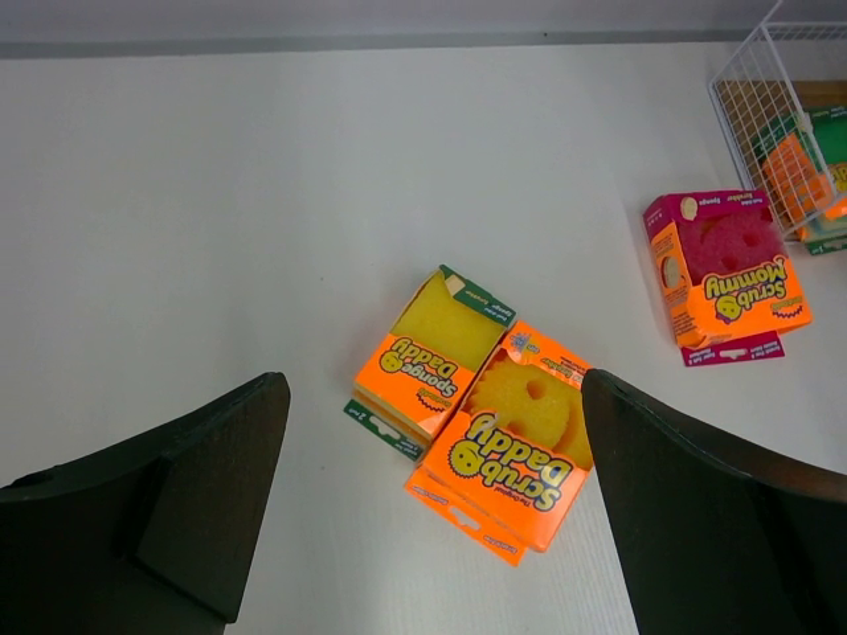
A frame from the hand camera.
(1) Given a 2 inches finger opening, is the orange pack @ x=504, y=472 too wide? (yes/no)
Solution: Yes
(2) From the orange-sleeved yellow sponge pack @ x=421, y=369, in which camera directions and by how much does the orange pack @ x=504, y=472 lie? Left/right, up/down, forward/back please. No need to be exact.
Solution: Right by 2 inches, down by 3 inches, back by 0 inches
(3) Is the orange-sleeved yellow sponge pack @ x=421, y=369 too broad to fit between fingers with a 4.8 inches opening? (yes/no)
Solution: No
